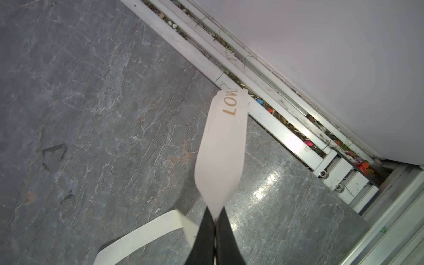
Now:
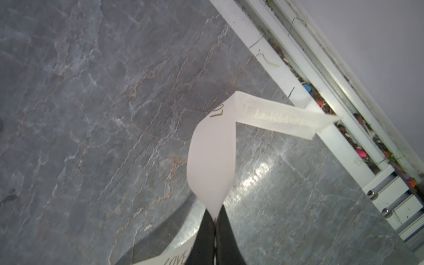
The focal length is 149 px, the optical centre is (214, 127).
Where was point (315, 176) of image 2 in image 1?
[270, 162]
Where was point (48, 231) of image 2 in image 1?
[92, 218]
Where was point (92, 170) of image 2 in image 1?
[119, 172]
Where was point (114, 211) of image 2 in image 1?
[134, 200]
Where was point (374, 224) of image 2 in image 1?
[323, 195]
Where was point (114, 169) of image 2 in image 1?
[133, 170]
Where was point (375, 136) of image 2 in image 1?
[326, 129]
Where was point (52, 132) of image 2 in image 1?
[95, 149]
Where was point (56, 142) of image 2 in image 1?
[97, 156]
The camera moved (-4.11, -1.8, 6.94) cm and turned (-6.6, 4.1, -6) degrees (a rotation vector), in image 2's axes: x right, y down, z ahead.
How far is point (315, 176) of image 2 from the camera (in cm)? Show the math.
Match in image 1: (270, 162)
Lens distortion: small
Without the rotation = (270, 162) rotated by (6.6, -4.1, 6) degrees = (254, 149)
Parallax in x = 254 - 315 = -61 px
Pixels from centre = 254 - 214 = 40 px
Depth = (focal length · move right - pixels from centre · move ahead) / parallax = (149 · (-4.11) - 40 · 6.94) / (-61) = (-612.39 - 277.6) / (-61) = -889.99 / (-61) = 14.6 cm
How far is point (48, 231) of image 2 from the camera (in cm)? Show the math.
Match in image 1: (92, 218)
Lens distortion: small, but non-square pixels can throw off triangulation
Depth ≈ 15.3 cm
